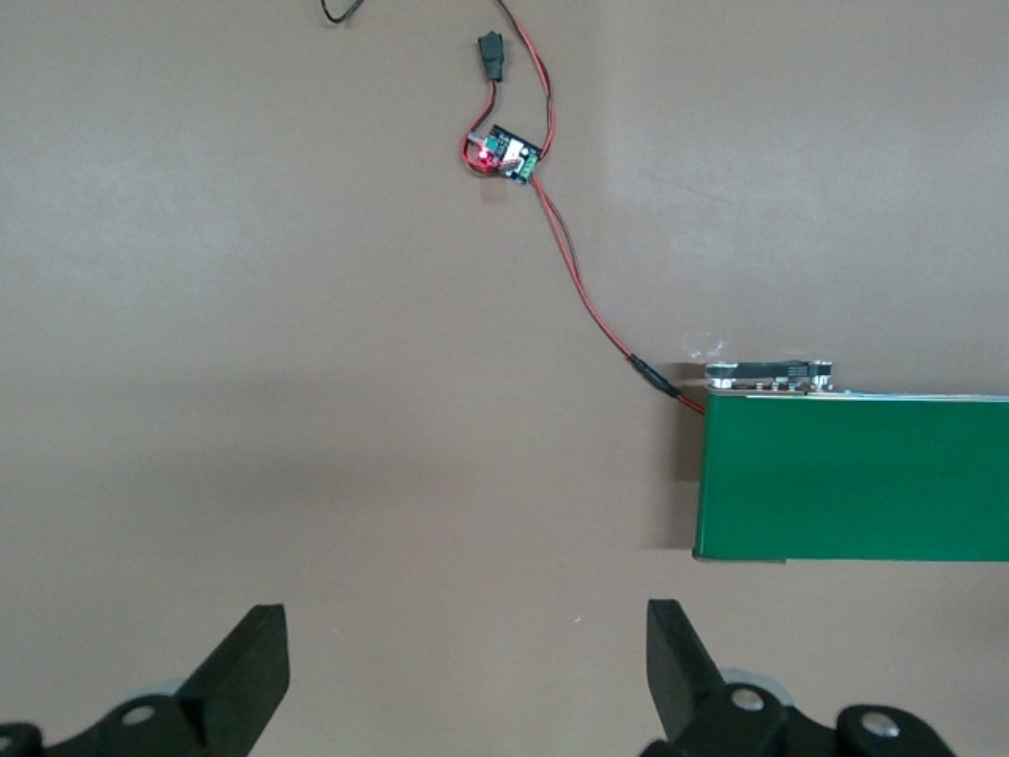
Input: Width of the small circuit board at x=506, y=150 please.
A: 7.1 cm
B: 3.3 cm
Output: B
Input: Let me know the depth of the small circuit board at x=506, y=150.
A: 54.1 cm
B: 81.6 cm
C: 185.6 cm
D: 123.0 cm
Output: A
Input: How long is it, the small circuit board at x=506, y=150?
A: 5.0 cm
B: 36.3 cm
C: 18.8 cm
D: 9.7 cm
Output: A
